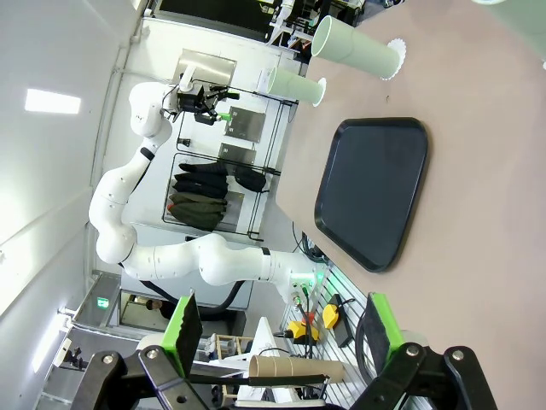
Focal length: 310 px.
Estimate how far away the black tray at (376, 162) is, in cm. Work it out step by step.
Actual span ≈ 26.4 cm
Edge pixels: (350, 255), (388, 118)
Span in the image = √((388 − 350)² + (255 − 118)²) = 142 px
Distance from the camera = focal length × actual span / span in the image = 310 × 26.4 / 142 = 57.6 cm
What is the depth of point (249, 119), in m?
4.283
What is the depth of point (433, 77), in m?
0.424
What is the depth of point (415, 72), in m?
0.470
